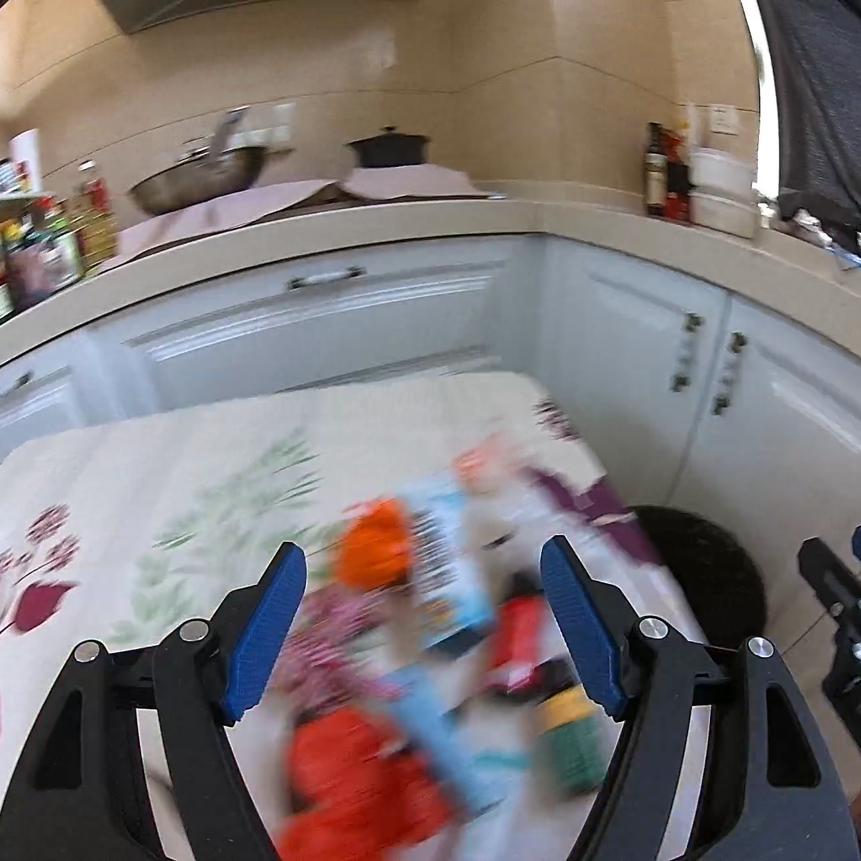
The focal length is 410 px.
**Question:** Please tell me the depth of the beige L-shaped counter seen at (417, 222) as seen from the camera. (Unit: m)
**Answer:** ~0.570 metres

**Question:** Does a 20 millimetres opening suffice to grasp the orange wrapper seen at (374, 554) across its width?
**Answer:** No

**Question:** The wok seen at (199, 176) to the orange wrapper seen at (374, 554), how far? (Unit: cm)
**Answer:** ~74.1 centimetres

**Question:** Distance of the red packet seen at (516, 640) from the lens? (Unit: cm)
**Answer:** ~17.1 centimetres

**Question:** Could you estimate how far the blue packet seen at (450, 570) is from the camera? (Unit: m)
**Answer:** ~0.195 metres

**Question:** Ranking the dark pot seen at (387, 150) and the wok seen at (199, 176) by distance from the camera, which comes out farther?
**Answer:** The dark pot

